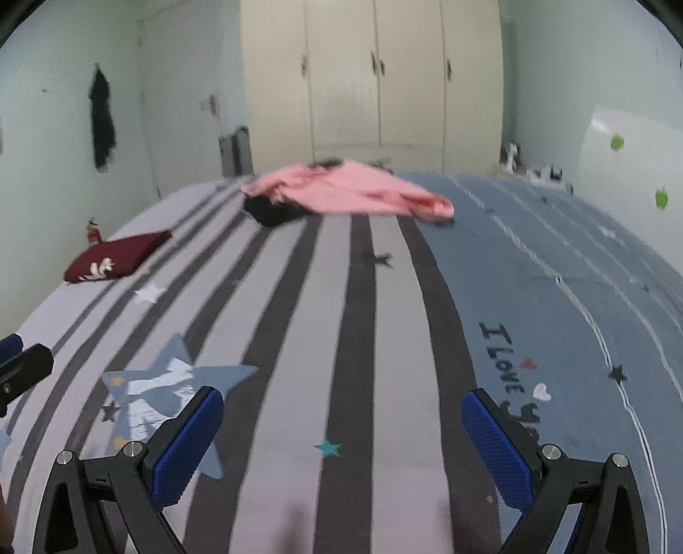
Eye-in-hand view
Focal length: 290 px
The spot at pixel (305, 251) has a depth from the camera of 508 mm.
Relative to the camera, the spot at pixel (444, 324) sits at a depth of 331 mm.
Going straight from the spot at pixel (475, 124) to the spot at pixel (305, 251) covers 1609 mm.
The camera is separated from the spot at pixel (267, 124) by 1526 mm.
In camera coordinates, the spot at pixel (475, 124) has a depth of 1472 mm.
